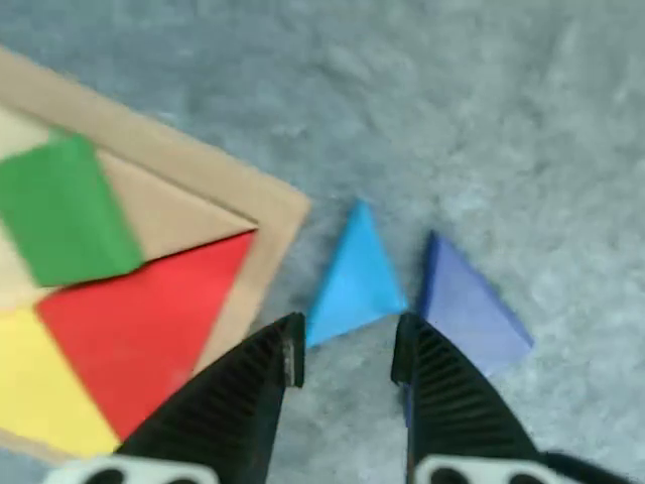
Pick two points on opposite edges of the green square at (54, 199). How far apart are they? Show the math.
Actual span ≈ 3.6 cm
Edges: (31, 148), (91, 279)
Span in pixels = √((91 - 31)² + (279 - 148)²) = 144 px
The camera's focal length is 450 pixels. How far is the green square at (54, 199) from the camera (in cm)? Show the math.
Distance from the camera = focal length · actual span / span in pixels = 450 · 3.6 / 144 = 11.2 cm
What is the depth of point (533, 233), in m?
0.13
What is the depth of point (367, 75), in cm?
12.0
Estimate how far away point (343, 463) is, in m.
0.16
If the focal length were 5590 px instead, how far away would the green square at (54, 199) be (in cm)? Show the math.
Distance from the camera = focal length · actual span / span in pixels = 5590 · 3.6 / 144 = 139.8 cm
